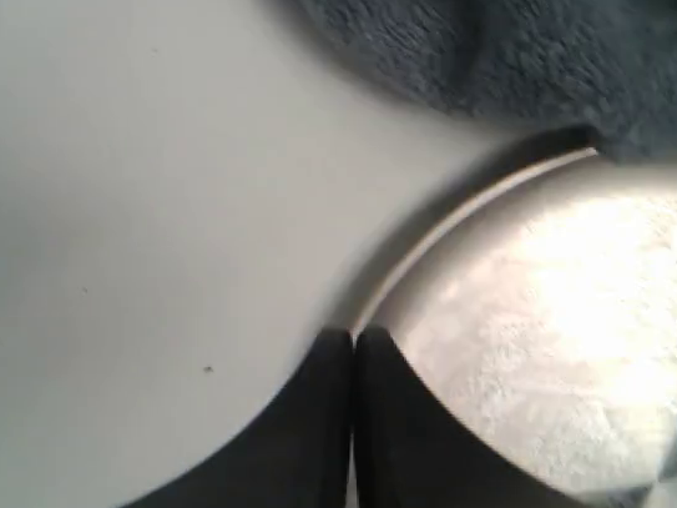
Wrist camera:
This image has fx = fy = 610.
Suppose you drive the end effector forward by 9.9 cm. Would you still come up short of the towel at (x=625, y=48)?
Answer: no
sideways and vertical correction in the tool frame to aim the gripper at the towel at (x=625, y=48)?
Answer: 7.1 cm to the right, then 6.2 cm up
